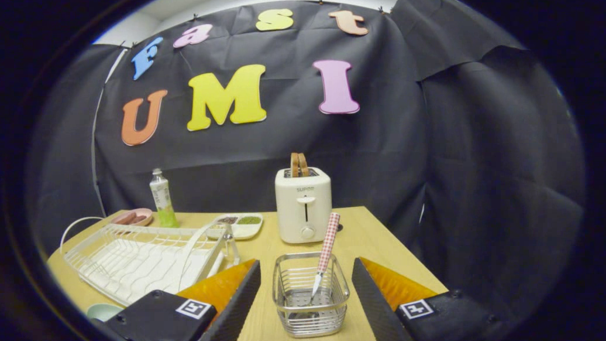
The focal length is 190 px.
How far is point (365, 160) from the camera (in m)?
0.720
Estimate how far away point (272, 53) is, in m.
0.584
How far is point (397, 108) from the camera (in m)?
0.672
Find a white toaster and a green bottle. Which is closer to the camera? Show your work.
White toaster: pixel (302, 191), depth ≈ 37.7 cm
Green bottle: pixel (159, 184), depth ≈ 42.4 cm
Depths: 37.7 < 42.4
Closer to the camera: white toaster
